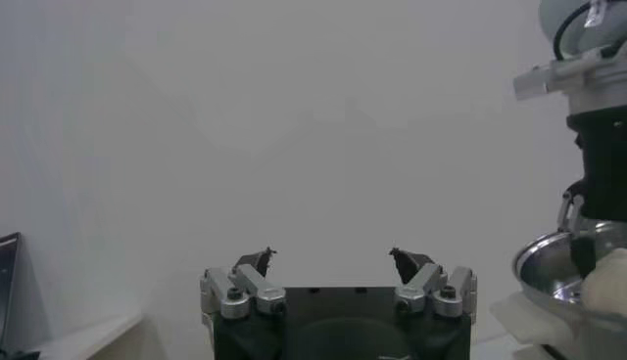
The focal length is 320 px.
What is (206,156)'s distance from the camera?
0.65 meters

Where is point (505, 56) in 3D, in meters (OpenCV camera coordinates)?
(0.360, -0.237, 0.605)

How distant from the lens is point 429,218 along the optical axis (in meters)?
0.63

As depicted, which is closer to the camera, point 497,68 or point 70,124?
point 497,68

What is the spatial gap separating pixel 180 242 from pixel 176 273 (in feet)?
0.22

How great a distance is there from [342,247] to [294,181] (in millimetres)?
164

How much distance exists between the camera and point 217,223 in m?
0.66

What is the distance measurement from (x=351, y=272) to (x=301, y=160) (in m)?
0.24

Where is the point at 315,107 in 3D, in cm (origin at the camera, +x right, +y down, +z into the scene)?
(0.2, -14.6, 63.4)

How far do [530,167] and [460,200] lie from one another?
14.4cm

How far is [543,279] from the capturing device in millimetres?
409

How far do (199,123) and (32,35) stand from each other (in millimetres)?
386

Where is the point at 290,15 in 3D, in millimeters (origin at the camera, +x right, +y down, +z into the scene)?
(-48, -325, 627)

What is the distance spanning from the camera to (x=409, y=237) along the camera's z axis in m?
0.64

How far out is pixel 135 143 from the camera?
65.7cm

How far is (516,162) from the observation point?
615 millimetres

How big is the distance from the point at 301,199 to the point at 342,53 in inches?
11.66

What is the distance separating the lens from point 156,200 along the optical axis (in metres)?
0.66

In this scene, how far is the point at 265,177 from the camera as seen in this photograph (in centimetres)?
64.7
